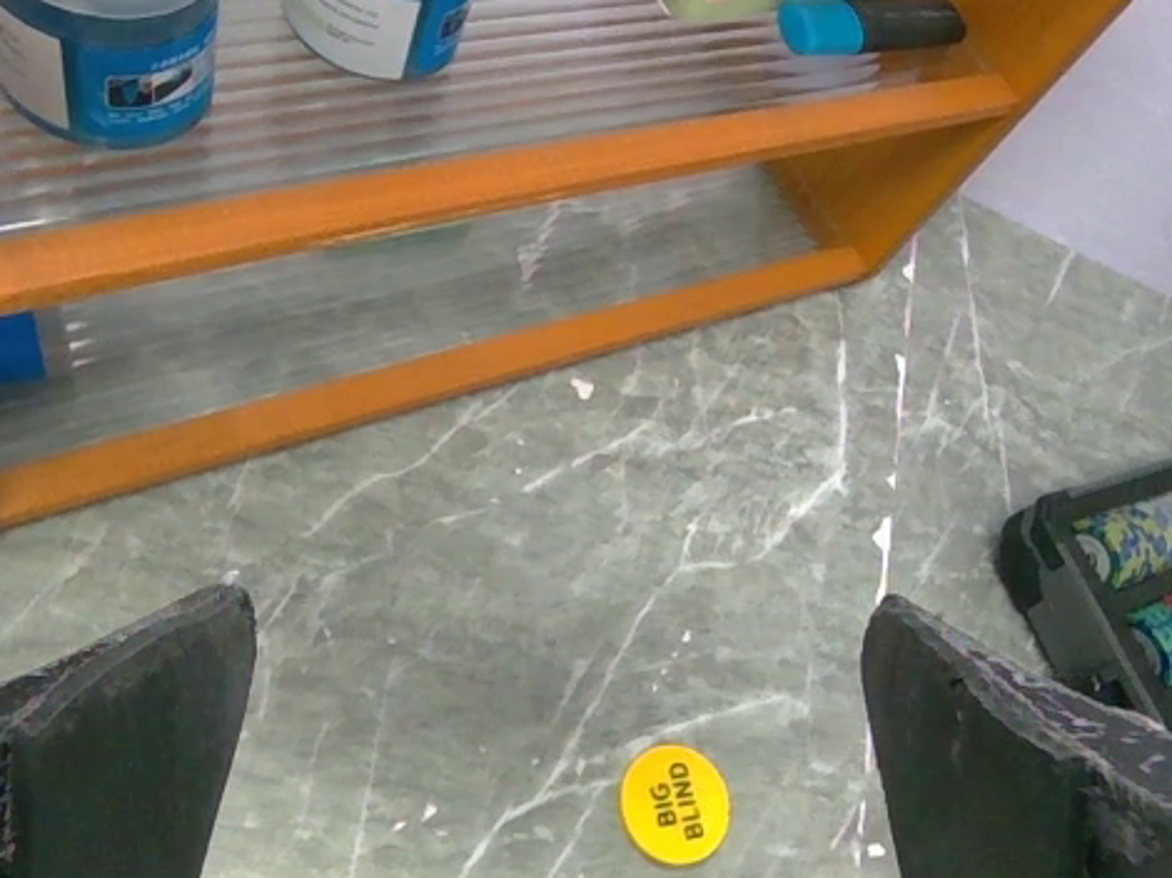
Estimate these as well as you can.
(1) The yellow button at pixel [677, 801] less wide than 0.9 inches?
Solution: No.
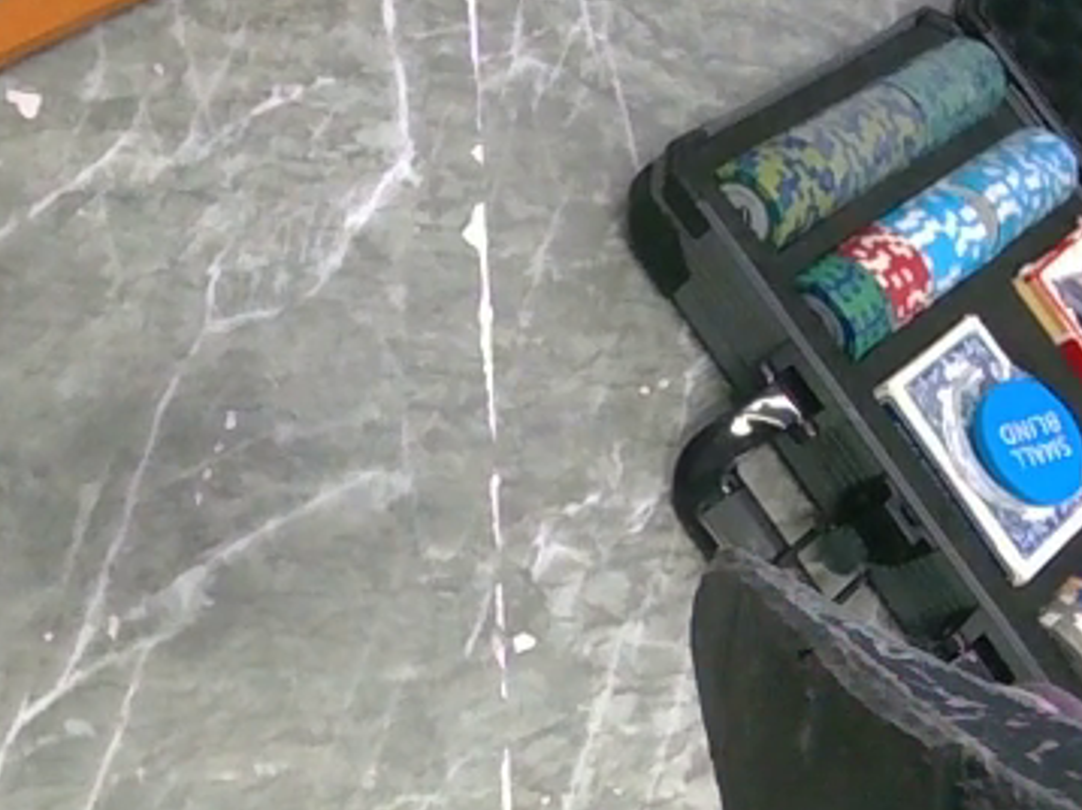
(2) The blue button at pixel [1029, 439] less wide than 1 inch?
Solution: No.
